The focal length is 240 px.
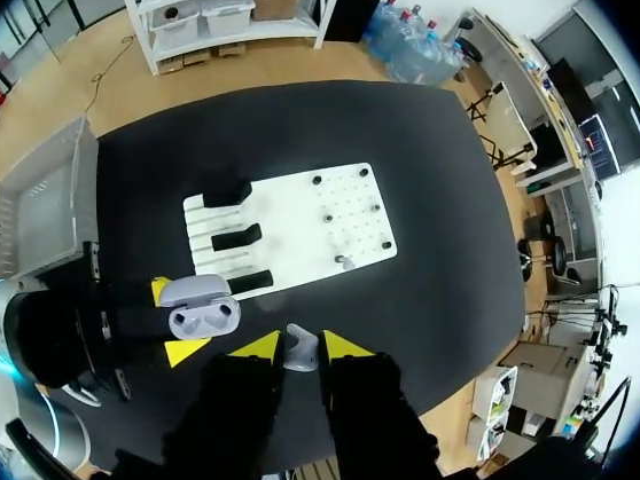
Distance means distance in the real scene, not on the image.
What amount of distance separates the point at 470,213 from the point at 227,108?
50.4cm

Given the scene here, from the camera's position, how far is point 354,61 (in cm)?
138.5

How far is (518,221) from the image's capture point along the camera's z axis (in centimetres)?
146.9

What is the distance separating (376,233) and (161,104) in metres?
1.464

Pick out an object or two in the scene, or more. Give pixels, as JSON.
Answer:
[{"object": "earbud", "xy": [299, 344]}]

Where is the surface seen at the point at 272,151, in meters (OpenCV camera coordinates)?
(-0.073, -0.137, 0.354)

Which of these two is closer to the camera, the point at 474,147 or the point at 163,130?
the point at 163,130

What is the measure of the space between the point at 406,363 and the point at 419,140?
416 mm

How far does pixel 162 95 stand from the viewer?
3.451ft

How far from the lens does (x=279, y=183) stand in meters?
0.342

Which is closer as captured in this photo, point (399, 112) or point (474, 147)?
point (399, 112)

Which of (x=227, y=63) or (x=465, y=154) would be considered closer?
(x=465, y=154)

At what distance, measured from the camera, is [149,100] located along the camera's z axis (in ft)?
3.373

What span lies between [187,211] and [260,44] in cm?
165.4

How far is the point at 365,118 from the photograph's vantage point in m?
0.403

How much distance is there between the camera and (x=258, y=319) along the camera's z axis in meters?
0.315

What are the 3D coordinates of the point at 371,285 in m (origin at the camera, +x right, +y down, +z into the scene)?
(0.077, 0.069, 0.358)

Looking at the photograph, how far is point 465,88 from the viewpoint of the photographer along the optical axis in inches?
64.39
